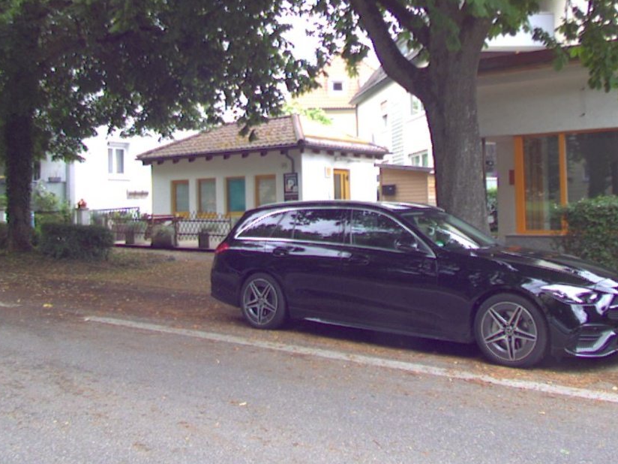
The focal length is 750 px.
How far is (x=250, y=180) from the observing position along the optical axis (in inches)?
866

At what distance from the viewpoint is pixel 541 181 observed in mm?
16227

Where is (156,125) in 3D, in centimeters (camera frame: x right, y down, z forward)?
(-352, -239, 1684)

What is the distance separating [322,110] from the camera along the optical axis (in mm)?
48500

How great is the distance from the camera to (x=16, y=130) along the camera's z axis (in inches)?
634

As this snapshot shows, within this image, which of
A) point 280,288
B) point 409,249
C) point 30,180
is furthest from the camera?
point 30,180

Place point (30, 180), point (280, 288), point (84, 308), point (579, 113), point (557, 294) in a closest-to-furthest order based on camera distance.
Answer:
point (557, 294), point (280, 288), point (84, 308), point (579, 113), point (30, 180)

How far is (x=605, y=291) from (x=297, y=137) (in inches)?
578

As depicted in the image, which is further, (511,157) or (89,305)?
(511,157)

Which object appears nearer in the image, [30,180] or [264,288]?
[264,288]

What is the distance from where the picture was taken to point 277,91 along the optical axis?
663 inches

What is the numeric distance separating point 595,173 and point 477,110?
32.6 feet

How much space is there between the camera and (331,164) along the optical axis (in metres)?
22.2

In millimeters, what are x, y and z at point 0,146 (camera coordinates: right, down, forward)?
(-6755, -1799, 15876)

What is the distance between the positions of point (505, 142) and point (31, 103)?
10.1 metres

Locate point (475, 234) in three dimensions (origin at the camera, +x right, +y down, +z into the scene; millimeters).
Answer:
(1843, 14, 8546)

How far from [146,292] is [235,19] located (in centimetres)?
450

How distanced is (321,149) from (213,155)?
3.36 m

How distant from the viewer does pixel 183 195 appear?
2374cm

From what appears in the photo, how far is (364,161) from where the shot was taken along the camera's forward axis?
22518 millimetres

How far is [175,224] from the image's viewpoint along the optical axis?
19.9 meters

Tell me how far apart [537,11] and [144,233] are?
14.1 metres
